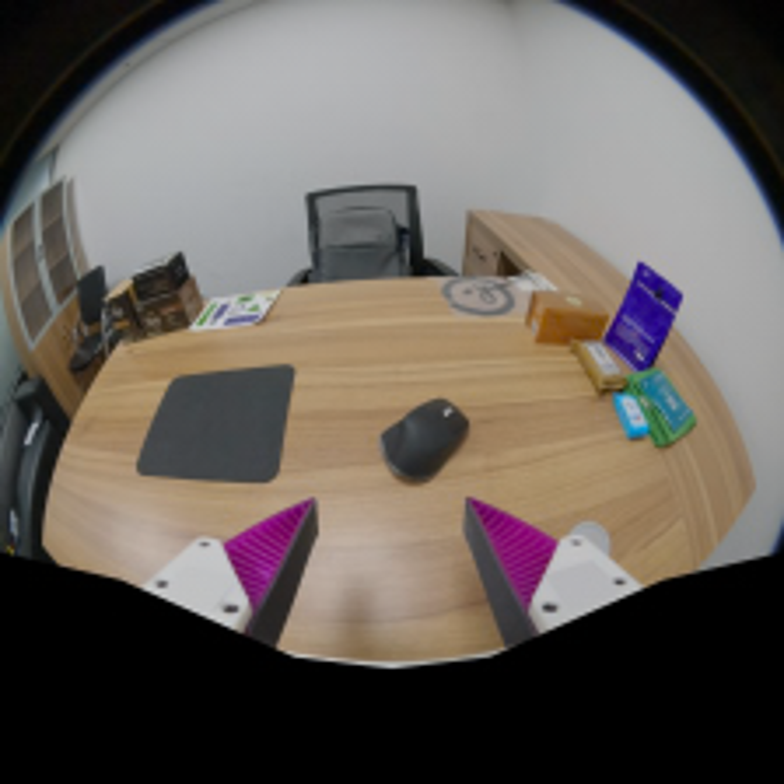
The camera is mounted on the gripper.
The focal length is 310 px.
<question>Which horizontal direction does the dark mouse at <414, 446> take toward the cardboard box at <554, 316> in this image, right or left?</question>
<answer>right</answer>
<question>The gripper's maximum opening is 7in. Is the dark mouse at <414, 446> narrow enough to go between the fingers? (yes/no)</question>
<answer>yes</answer>
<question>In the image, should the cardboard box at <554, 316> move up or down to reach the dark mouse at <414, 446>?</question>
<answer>down</answer>
